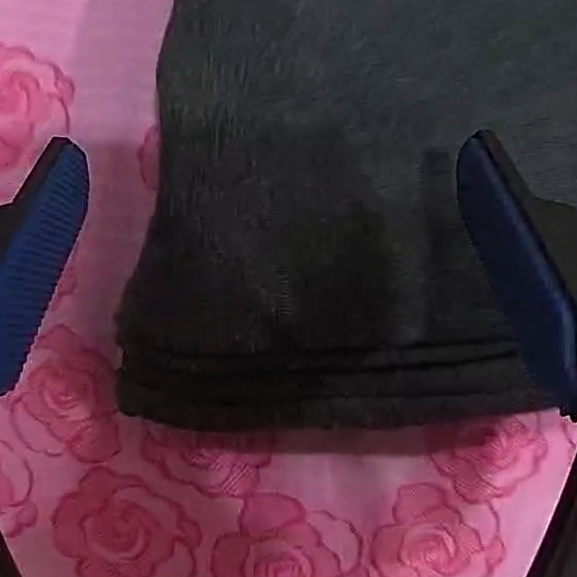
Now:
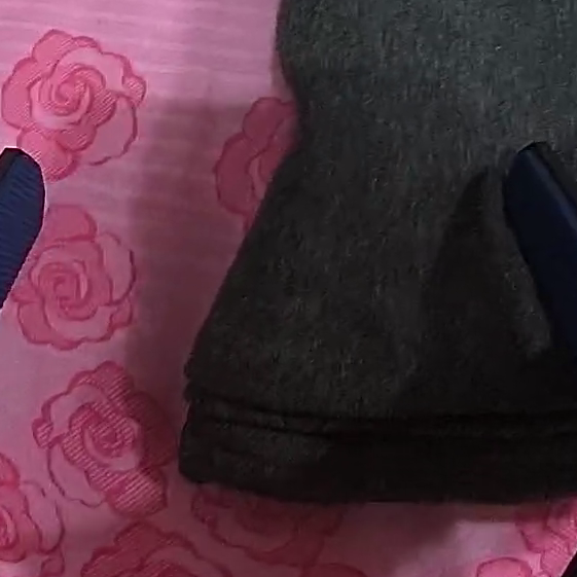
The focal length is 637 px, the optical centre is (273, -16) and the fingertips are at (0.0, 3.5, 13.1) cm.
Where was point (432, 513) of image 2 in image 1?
[351, 442]
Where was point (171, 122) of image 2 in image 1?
[98, 117]
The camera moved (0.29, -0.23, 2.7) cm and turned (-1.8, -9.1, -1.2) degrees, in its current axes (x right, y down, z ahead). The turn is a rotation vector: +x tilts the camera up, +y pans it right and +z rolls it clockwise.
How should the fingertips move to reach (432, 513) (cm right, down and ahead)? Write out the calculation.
Match in image 1: (351, 442)
Lens distortion: too large to triangulate
Estimated depth ~ 9.1 cm
Right of the camera ~ 3.2 cm
Down from the camera ~ 10.5 cm
From the fingertips = (right, down, depth) - fingertips = (3.2, 10.5, 9.1) - (0.0, 3.5, 13.1) = (3.2, 7.0, -4.0) cm
Between the fingers? no
